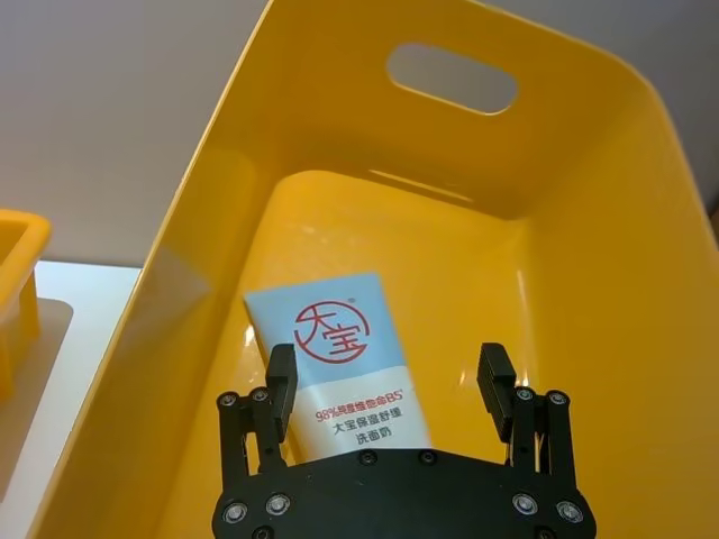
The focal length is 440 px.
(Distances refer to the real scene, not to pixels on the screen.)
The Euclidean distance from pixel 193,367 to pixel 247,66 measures 5.1 inches.
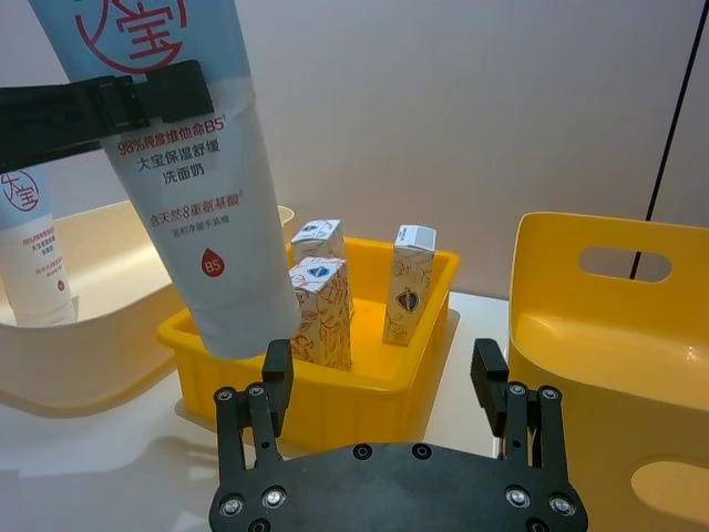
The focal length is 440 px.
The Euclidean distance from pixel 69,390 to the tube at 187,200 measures 9.1 inches.
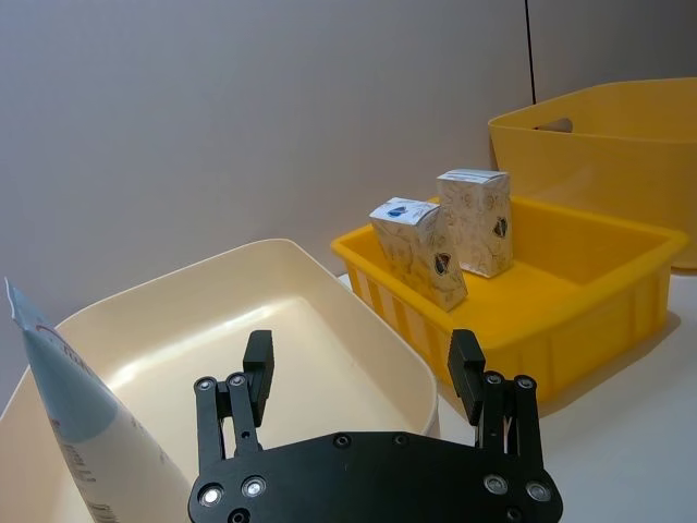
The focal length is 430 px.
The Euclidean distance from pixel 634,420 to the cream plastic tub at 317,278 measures 10.1 inches.
